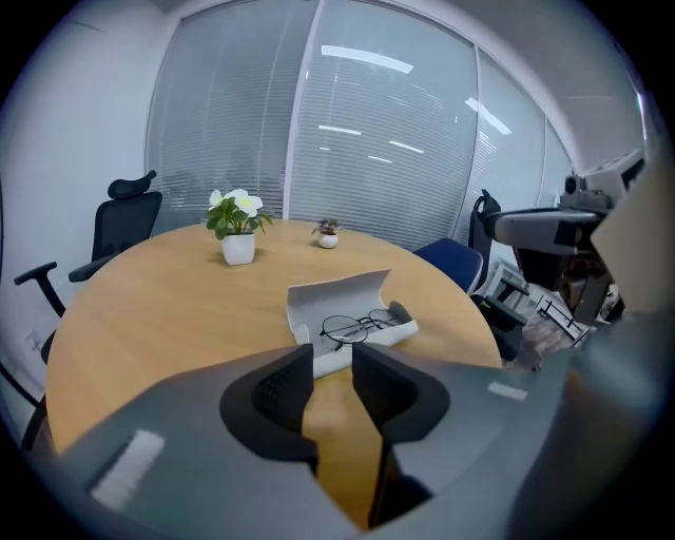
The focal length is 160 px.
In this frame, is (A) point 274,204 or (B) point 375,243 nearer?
(B) point 375,243

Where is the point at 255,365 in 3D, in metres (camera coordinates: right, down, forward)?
(-0.035, 0.045, 0.061)

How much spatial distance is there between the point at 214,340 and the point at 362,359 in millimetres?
174

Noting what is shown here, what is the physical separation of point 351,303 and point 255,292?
15.8 cm

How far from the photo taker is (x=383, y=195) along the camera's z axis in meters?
0.832

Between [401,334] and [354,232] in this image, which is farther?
[354,232]

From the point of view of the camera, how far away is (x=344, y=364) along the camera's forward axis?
0.495 ft

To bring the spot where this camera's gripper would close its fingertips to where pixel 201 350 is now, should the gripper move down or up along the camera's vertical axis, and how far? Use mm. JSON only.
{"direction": "down", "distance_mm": 40}

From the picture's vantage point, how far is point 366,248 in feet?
1.813

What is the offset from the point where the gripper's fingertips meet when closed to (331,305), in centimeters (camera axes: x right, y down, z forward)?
(-1.0, 0.2, 11.9)

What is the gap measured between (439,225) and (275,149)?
108.6 centimetres

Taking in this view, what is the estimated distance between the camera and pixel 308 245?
49.1 centimetres

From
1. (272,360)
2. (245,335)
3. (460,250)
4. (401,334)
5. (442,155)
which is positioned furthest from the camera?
(442,155)

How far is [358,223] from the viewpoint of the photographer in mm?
899

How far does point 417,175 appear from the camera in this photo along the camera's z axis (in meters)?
0.782

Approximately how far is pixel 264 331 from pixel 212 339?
6.4 cm

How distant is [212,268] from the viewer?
0.938 feet

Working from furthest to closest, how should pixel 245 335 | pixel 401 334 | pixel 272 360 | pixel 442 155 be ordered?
pixel 442 155 → pixel 401 334 → pixel 245 335 → pixel 272 360

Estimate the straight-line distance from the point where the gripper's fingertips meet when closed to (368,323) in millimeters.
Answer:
106

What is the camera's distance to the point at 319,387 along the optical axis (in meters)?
0.132

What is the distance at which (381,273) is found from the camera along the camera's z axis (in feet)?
0.807

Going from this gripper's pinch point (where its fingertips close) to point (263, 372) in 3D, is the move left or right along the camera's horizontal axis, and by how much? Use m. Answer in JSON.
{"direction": "left", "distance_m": 0.037}

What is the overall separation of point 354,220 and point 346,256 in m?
0.510

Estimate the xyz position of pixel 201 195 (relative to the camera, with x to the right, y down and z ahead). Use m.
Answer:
(-0.789, -0.434, 0.748)

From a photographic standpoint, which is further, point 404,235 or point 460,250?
point 404,235

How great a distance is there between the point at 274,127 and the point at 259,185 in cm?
32.1

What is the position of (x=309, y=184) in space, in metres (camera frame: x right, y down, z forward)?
(-0.124, -0.445, 0.783)
